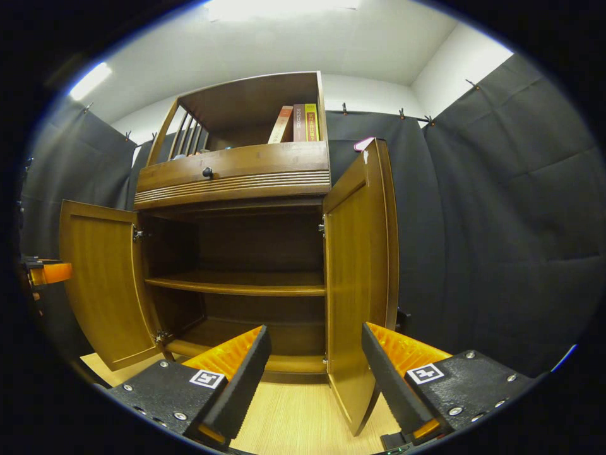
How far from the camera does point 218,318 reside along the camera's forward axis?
815mm

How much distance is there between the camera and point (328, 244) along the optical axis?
1.384 feet

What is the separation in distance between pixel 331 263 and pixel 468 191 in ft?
3.12

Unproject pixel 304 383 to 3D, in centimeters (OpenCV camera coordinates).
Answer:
(0.1, 59.3, 49.0)

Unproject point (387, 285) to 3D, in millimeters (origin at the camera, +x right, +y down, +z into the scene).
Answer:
(65, 50, 141)

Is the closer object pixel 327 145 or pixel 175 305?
pixel 327 145

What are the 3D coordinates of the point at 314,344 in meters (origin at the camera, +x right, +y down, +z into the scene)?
(0.038, 0.483, 0.624)

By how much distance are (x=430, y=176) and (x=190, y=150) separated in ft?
4.37

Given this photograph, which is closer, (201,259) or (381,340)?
(381,340)

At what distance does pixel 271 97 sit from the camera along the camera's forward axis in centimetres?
65.3

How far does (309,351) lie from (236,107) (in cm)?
111.7

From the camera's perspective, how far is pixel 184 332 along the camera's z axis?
608 millimetres

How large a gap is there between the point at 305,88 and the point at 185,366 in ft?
2.87

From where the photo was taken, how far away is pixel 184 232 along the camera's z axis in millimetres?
719

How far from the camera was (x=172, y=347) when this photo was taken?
1.554ft

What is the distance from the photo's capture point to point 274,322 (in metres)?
0.81

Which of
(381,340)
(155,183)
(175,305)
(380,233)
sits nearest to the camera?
(381,340)

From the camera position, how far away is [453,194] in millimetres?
904

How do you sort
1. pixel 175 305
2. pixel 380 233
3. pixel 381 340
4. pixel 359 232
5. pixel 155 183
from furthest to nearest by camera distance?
pixel 175 305 > pixel 155 183 > pixel 359 232 > pixel 380 233 > pixel 381 340

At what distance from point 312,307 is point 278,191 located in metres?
0.62

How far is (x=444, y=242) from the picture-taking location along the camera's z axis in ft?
3.07

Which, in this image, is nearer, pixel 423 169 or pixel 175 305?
pixel 175 305

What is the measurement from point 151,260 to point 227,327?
46.0cm
